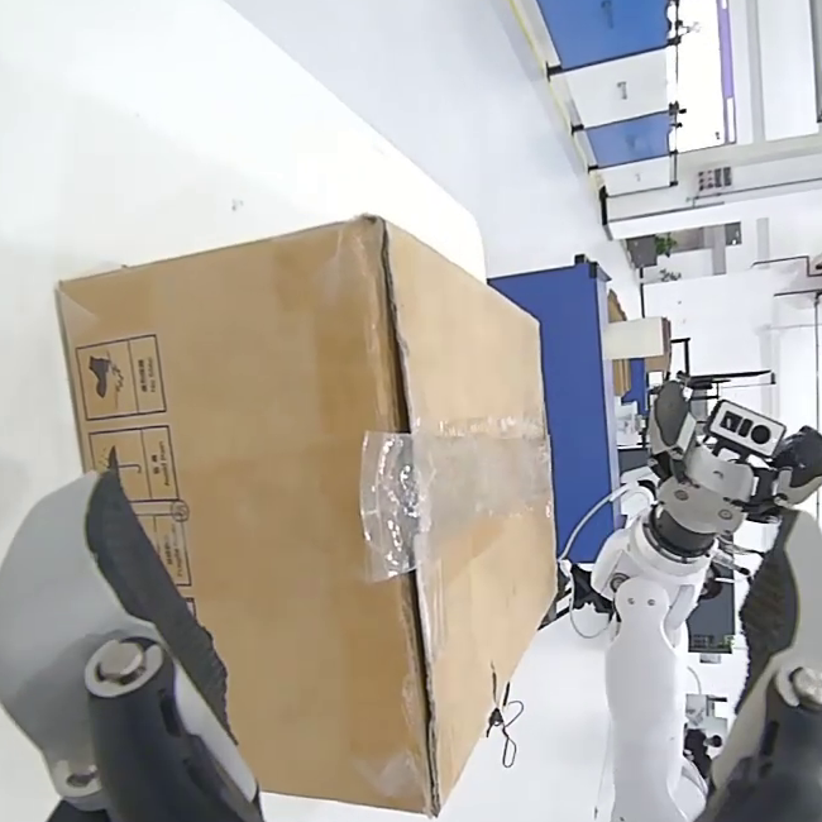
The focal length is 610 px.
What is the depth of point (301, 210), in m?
0.461
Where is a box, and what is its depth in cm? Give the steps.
Pixel: (316, 419)
Endpoints: (285, 237), (373, 804)
Size in the image = sqrt((373 - 285)^2 + (804 - 237)^2) = 574 px
True size ≈ 23.6 cm
Depth = focal length * true size / size in the image = 610 * 23.6 / 574 = 25.1 cm
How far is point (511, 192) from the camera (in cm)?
365.3
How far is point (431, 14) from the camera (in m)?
2.548
